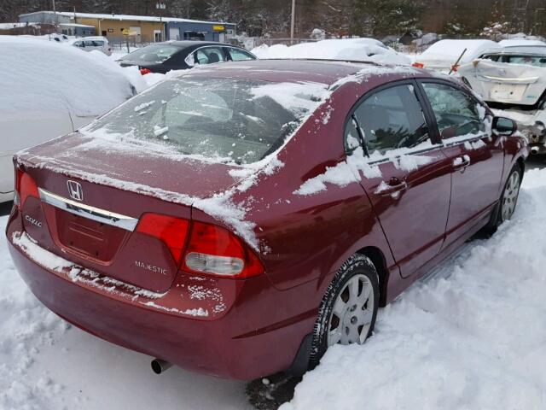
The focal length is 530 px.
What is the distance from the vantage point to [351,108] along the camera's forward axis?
2.71 metres

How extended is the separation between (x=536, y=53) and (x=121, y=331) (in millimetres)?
8342

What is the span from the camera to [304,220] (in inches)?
88.4

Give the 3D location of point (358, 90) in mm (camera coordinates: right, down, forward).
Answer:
(450, -597, 2795)

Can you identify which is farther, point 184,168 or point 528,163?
point 528,163

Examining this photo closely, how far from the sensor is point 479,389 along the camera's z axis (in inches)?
94.9

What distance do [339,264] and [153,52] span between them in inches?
373

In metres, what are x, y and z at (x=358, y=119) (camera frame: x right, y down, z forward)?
(0.44, -0.44, 2.76)

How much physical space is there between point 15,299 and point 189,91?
5.19 feet

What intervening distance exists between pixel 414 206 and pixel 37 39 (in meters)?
4.41

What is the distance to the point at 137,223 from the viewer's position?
213 cm

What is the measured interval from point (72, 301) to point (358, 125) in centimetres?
162

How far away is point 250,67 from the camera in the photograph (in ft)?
10.4

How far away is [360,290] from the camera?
2760 millimetres

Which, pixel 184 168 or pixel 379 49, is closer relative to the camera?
pixel 184 168

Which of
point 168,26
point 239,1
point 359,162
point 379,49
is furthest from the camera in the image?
point 239,1

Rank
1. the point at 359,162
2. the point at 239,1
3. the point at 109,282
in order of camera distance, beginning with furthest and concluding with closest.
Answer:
the point at 239,1 > the point at 359,162 > the point at 109,282

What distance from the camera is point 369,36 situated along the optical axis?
55.9 meters

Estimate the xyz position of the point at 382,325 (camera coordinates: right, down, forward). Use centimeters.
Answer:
(62, 68, 300)

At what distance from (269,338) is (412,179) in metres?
1.30

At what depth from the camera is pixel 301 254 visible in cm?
223

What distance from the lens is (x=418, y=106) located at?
3.29 meters

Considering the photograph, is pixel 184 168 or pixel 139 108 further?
pixel 139 108
